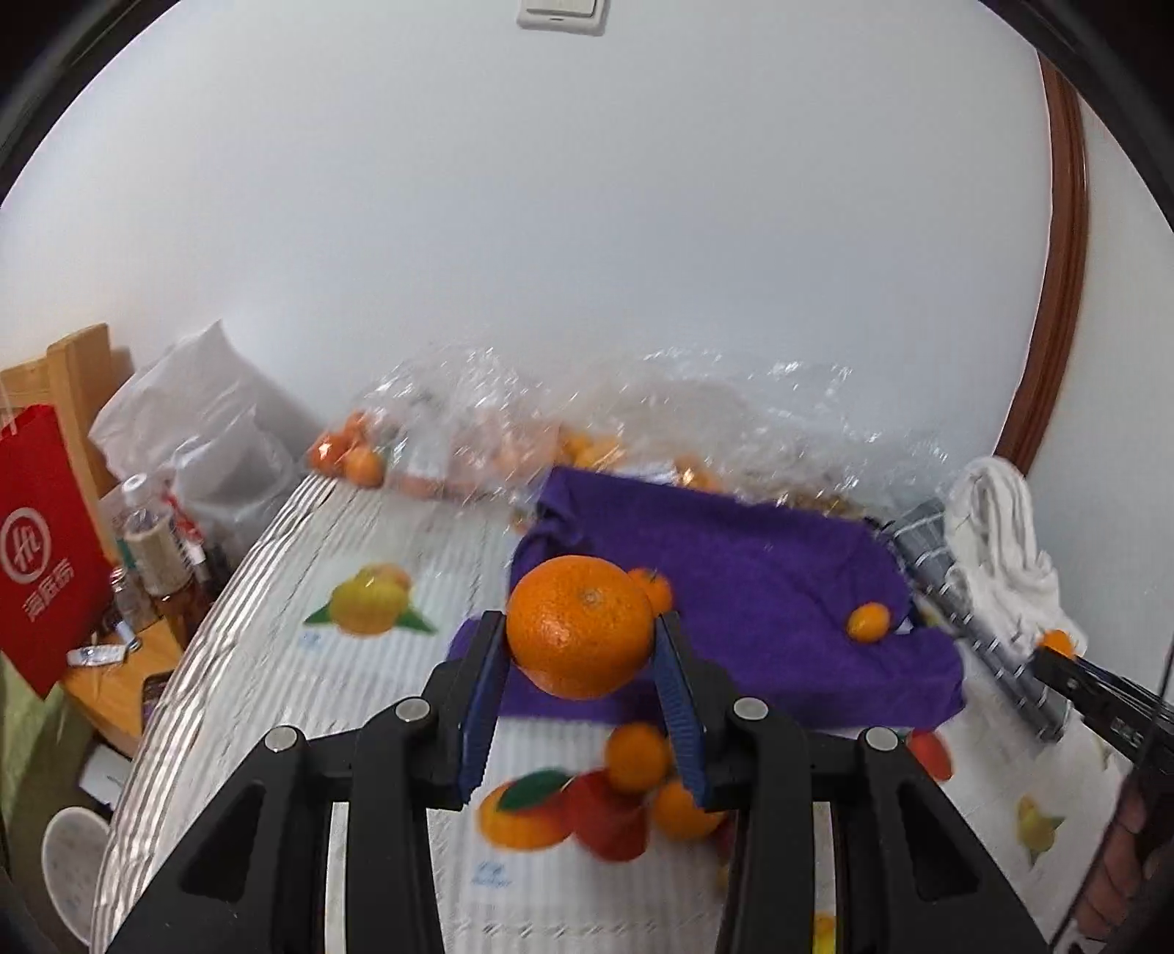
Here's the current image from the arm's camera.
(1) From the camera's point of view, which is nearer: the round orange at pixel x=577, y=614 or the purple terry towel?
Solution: round orange
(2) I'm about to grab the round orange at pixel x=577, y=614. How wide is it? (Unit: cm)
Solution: 3.9
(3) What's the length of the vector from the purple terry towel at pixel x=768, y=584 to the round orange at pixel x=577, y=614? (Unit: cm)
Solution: 29.2
